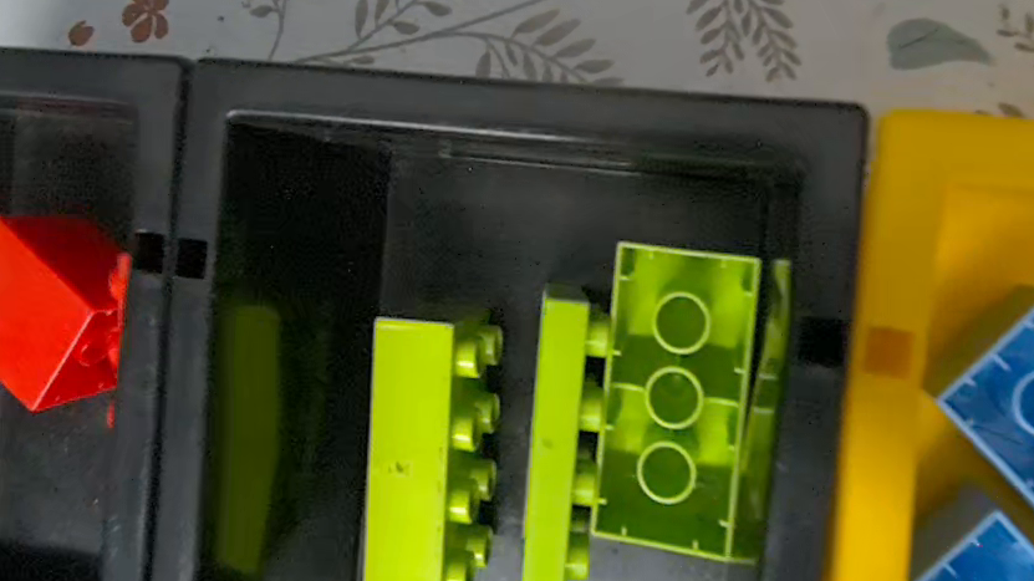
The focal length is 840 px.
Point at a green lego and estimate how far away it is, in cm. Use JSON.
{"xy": [421, 553], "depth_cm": 19.2}
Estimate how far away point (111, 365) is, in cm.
22.1
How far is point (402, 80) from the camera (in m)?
0.15
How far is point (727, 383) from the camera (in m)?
0.19
